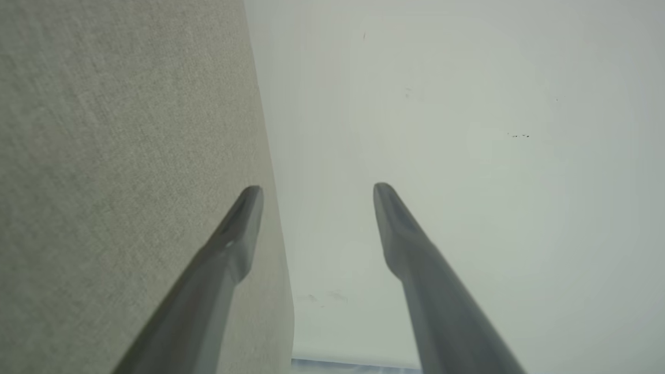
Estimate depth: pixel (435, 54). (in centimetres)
52.4 centimetres, roughly.
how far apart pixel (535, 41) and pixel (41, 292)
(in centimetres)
I'd say 69.2 centimetres.
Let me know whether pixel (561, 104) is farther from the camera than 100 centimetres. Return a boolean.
false
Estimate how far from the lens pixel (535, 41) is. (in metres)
The camera is 0.490 metres from pixel (535, 41).
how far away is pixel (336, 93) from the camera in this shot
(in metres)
About 0.569 metres from the camera.
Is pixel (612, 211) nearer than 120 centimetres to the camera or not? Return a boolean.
true
